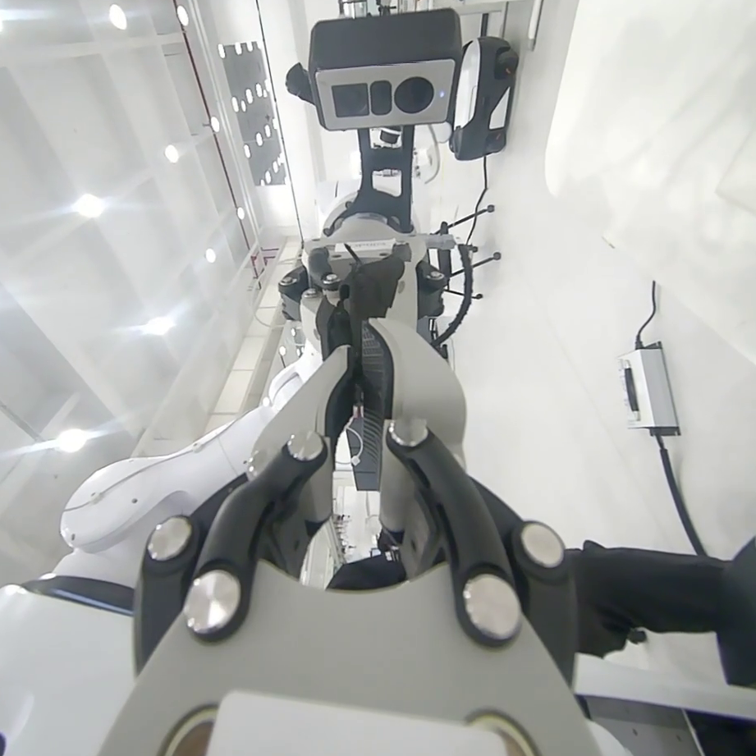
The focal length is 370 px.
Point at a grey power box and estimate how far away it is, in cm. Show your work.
Pixel: (647, 388)
Edge pixels: (637, 349), (654, 431)
Span in pixels = sqrt((654 - 637)^2 + (431 - 349)^2) = 84 px
Real span: about 24.9 cm
Depth = focal length * real span / span in pixels = 370 * 24.9 / 84 = 109.7 cm
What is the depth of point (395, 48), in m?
0.156
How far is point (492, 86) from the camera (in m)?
2.332
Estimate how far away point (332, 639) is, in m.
0.054
